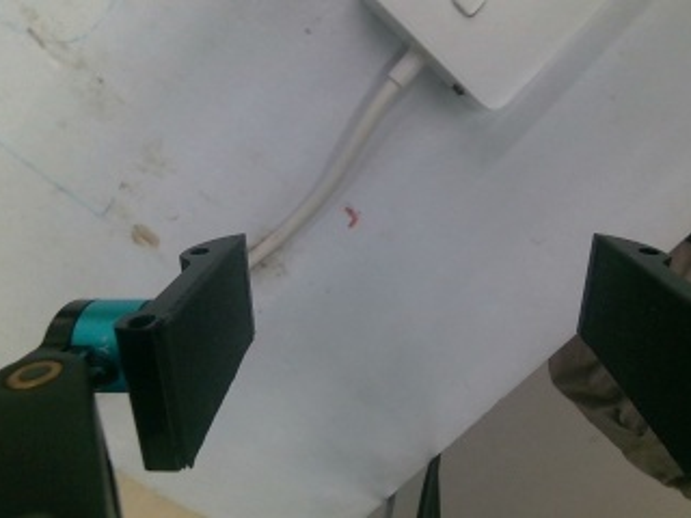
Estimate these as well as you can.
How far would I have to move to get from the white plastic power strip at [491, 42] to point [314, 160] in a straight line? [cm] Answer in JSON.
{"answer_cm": 10.0}
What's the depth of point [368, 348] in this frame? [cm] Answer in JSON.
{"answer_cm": 27.7}
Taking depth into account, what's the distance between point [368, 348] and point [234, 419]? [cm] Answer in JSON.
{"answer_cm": 9.8}
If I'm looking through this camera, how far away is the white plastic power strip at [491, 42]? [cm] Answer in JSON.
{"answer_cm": 19.6}
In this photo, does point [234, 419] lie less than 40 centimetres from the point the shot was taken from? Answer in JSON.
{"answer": true}
